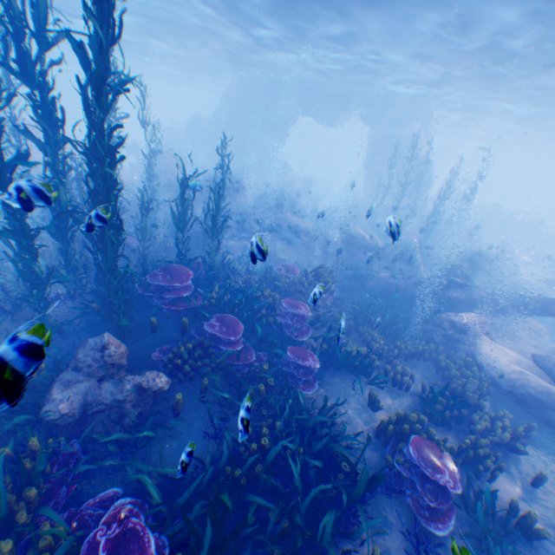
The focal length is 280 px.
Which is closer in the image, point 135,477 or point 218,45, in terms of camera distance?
point 135,477

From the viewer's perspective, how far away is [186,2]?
16.2 meters

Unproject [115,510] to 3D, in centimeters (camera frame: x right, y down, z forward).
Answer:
(-232, 334, 398)

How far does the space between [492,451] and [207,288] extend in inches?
348

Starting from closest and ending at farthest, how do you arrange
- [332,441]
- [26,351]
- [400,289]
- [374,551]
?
[26,351], [374,551], [332,441], [400,289]

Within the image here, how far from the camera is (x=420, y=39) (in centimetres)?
1566

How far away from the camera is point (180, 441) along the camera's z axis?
19.0 feet

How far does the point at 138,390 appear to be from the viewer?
5.97 m

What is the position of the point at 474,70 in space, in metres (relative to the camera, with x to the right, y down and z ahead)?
(13.20, -13.83, 18.56)

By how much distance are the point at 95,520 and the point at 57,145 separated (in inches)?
309

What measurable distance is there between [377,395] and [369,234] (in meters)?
14.2

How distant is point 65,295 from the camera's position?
8273 millimetres

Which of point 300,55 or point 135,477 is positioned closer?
point 135,477

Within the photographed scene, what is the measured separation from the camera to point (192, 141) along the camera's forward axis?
3622cm

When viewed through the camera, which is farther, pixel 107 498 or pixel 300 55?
pixel 300 55

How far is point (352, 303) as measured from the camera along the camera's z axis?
11.2m

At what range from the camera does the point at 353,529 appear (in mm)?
4641

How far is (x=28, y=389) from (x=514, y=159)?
8691cm

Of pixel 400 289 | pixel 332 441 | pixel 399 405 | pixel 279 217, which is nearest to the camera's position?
pixel 332 441

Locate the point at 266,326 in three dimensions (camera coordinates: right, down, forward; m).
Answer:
(-0.36, 1.61, 9.11)

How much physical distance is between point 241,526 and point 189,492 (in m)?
1.07

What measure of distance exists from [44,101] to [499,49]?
2139 centimetres

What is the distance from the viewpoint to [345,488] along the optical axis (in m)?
5.40
